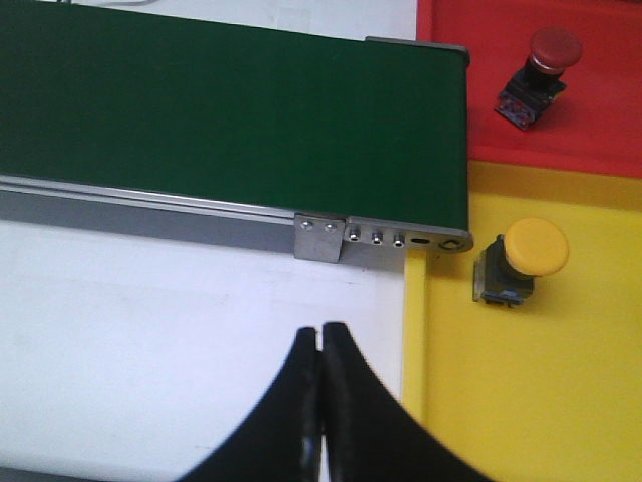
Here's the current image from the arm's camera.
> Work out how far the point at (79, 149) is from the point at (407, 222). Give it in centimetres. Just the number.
21.6
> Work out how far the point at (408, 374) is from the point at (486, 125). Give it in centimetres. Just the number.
23.2
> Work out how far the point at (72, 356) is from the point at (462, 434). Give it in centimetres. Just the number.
26.0
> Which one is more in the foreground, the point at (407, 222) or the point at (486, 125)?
point at (407, 222)
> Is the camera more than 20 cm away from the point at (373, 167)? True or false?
True
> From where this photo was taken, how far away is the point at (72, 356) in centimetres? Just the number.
33.1
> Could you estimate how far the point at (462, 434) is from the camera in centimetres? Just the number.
31.8
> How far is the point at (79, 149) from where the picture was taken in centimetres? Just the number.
32.1
